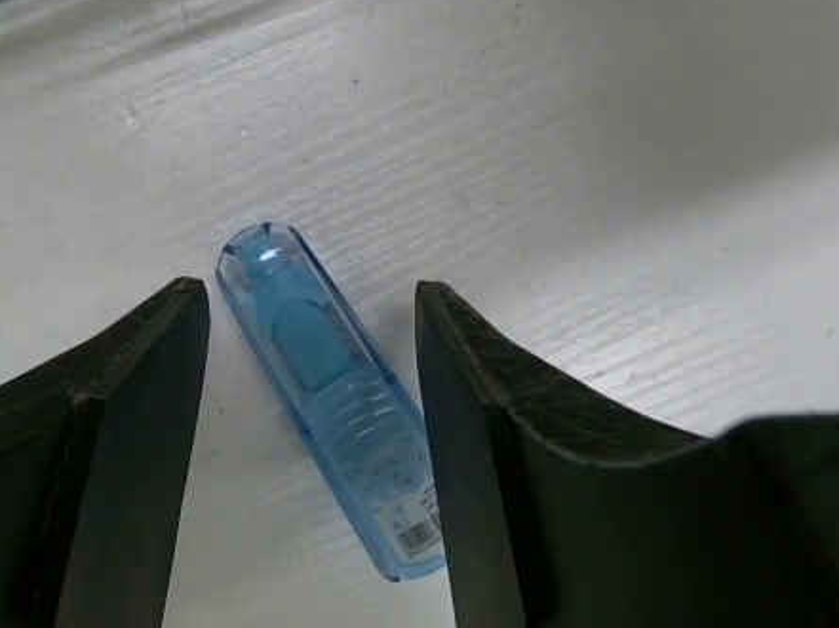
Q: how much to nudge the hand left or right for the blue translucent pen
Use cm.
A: Right 1.0 centimetres.
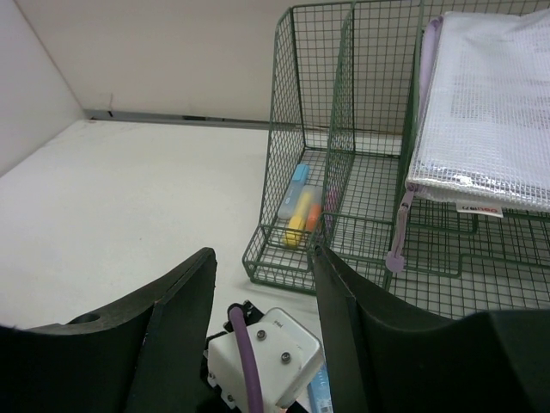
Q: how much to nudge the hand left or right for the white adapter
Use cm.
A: Right 1.1 centimetres.
